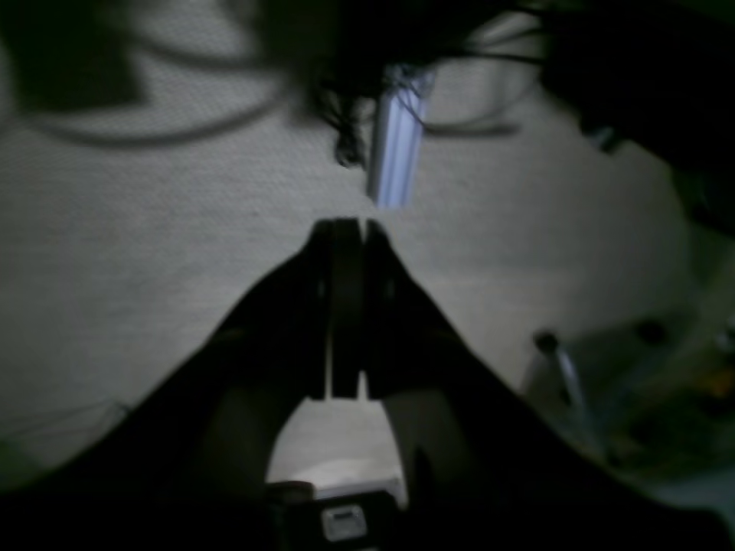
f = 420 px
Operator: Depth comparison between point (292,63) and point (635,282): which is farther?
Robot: point (635,282)
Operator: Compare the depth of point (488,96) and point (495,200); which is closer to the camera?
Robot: point (488,96)
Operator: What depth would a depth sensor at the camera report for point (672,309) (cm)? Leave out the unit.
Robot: 110.2
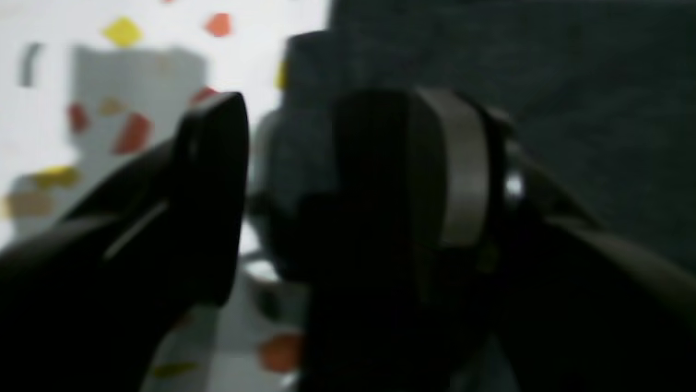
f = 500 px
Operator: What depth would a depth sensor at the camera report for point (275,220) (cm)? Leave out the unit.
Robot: 15.5
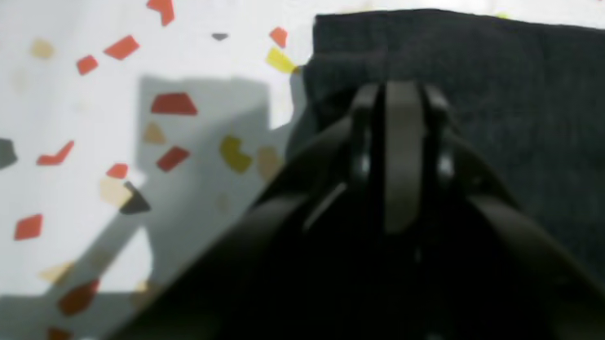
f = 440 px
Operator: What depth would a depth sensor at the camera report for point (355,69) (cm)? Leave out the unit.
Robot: 14.6
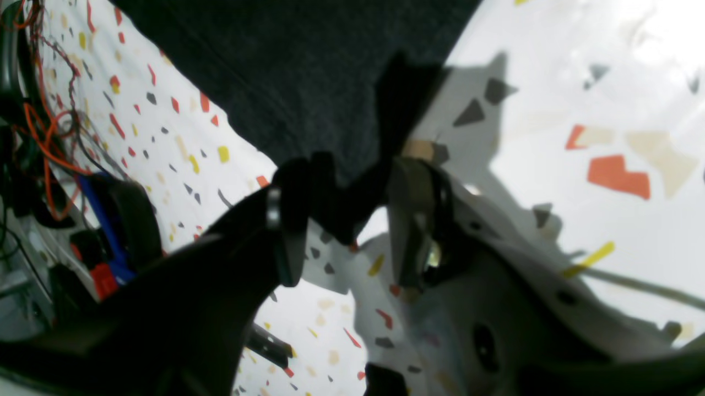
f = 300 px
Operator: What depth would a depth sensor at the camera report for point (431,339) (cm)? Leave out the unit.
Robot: 13.9
